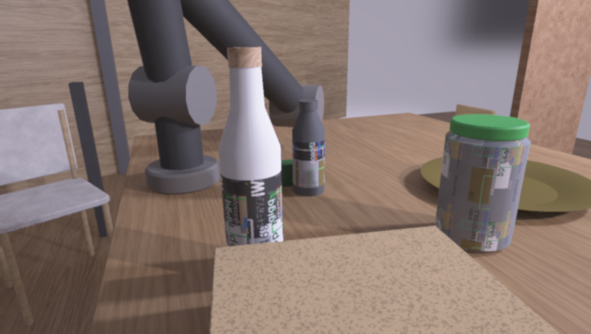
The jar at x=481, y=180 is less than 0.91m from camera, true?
yes
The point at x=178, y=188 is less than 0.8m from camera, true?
yes
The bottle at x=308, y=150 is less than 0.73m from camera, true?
yes
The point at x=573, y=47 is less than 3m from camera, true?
yes
